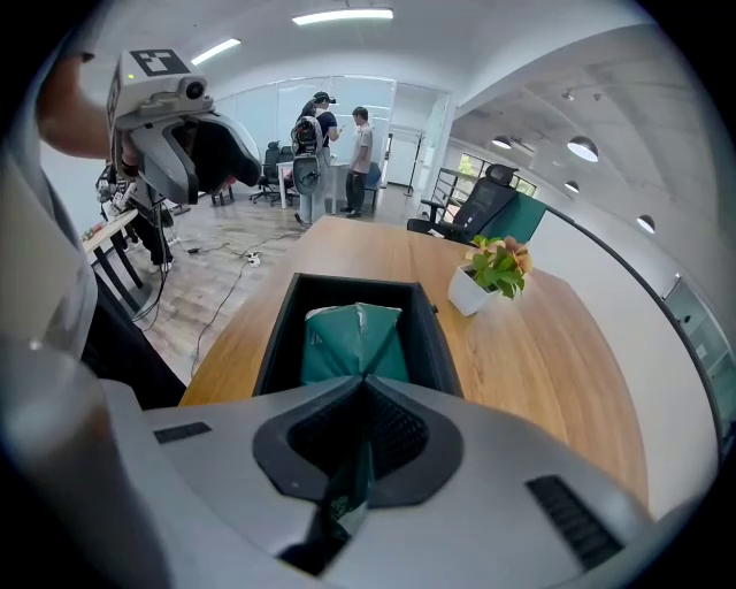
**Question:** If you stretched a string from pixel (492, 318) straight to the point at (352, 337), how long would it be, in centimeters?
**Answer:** 29.6

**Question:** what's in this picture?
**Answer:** A fisheye view from a gripper over a wooden table with a green package in a black box, in an office with people in the background.

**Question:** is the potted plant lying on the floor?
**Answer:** No, it's on the table.

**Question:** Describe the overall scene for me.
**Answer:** A gripper is over a wooden table, with a black open box holding a green package in front of it and a potted plant in a white pot off to the right. Someone at the left is close by with a second gripper device carrying a square marker. Behind them is a bright office with office chairs, cables on the floor and two people standing by a white table.

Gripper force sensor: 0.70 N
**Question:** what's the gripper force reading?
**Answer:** The gripper force reads 0.70 N.

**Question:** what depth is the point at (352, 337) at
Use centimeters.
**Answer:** 12.9

